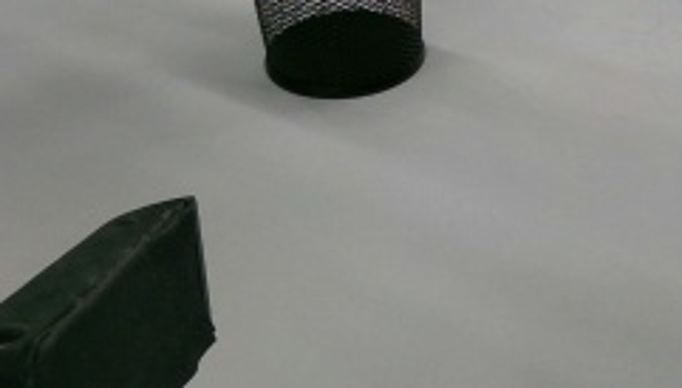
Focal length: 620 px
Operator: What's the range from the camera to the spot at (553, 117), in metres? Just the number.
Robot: 0.265
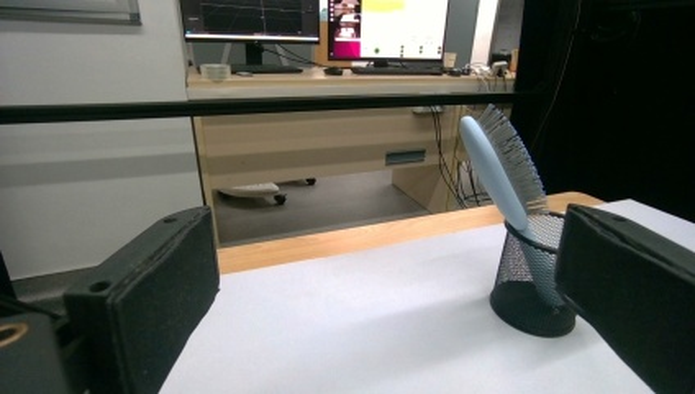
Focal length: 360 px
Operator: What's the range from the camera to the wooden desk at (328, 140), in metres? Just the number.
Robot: 1.525
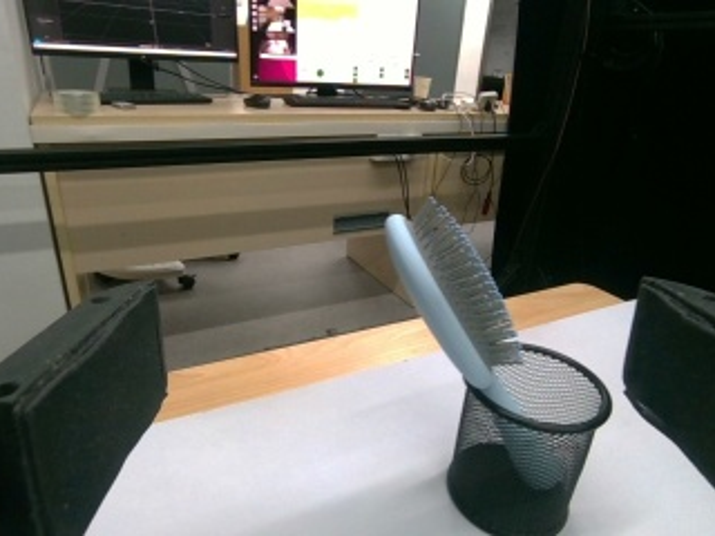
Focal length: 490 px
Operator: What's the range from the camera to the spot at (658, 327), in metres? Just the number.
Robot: 0.086
